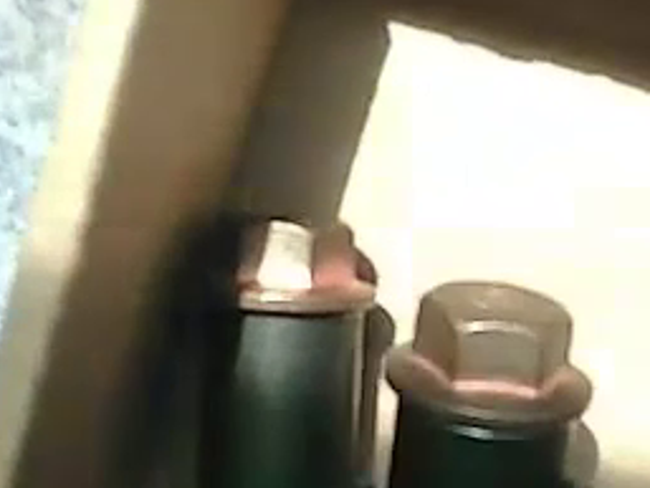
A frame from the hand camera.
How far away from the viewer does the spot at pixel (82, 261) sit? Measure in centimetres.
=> 9.6 cm
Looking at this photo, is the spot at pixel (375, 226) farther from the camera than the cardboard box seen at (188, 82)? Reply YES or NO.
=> YES
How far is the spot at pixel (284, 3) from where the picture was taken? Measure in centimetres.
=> 13.9 cm
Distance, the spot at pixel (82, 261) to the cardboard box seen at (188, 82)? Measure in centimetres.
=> 2.3 cm
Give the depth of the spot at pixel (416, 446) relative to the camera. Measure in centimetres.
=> 11.5 cm
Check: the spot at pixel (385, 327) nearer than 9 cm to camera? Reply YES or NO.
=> NO
